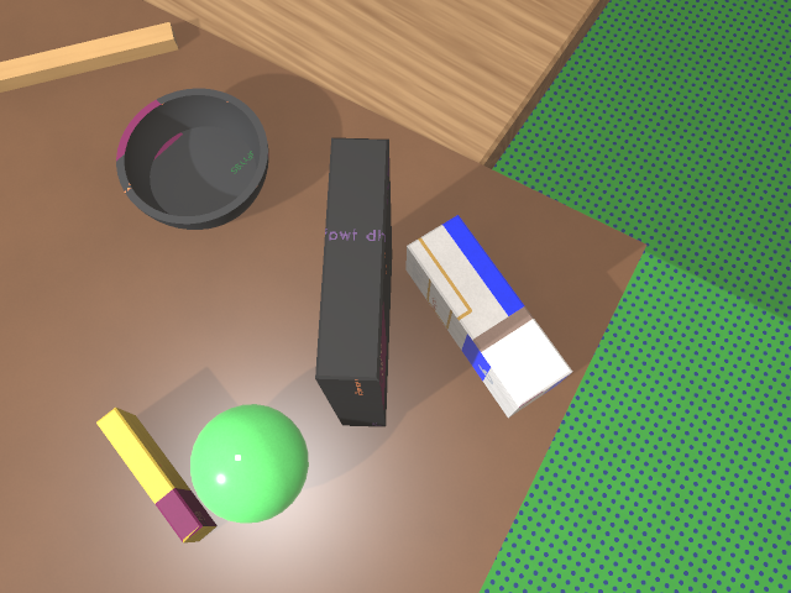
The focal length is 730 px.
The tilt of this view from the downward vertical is 17°.
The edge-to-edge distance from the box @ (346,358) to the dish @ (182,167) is 0.044 m.
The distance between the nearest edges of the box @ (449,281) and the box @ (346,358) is 0.006 m.
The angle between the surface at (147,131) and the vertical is 14°.
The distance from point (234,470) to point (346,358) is 0.076 m.
